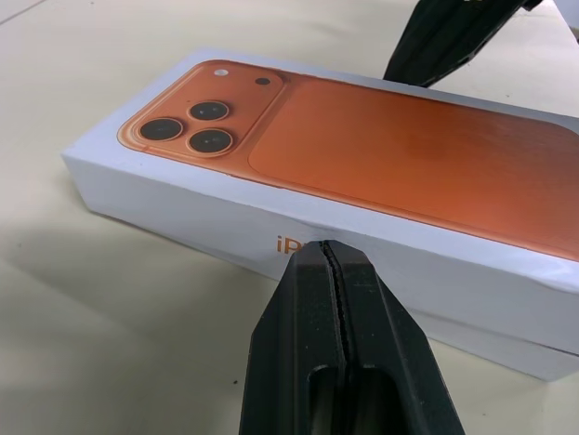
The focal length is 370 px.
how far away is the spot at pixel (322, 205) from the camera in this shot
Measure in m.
About 0.100 m.

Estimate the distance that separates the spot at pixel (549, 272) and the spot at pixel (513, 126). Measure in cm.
~7.1 cm

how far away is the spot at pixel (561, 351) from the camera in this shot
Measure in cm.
It's about 10.0 cm away.

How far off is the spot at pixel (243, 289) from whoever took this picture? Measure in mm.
About 126 mm.

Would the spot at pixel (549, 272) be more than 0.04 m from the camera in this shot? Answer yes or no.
yes

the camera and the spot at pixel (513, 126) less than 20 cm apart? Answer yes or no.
yes

